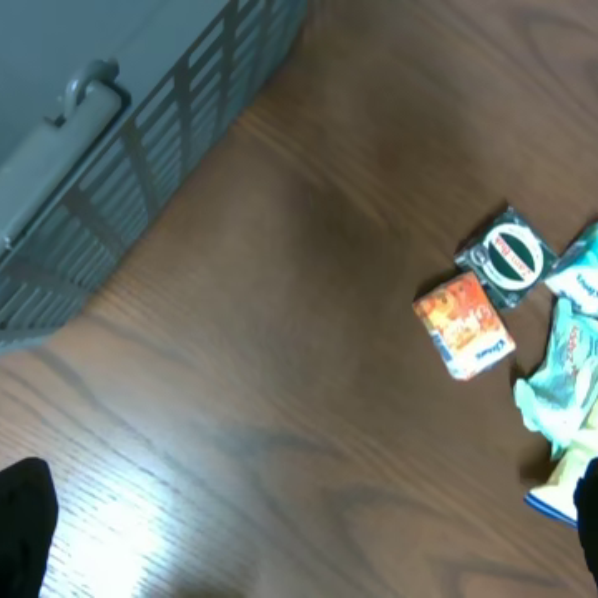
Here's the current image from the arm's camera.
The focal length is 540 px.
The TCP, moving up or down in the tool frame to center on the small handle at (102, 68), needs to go 6cm up.
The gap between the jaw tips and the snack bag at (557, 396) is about 40cm.
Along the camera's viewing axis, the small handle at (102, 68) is 16cm out.
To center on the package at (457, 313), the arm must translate right.
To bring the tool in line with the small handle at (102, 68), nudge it left.
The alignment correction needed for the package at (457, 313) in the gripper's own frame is 12cm right and 13cm down.
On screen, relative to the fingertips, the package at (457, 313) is higher.
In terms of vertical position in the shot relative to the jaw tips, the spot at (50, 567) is further down.
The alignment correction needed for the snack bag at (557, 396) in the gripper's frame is 20cm right and 19cm down.
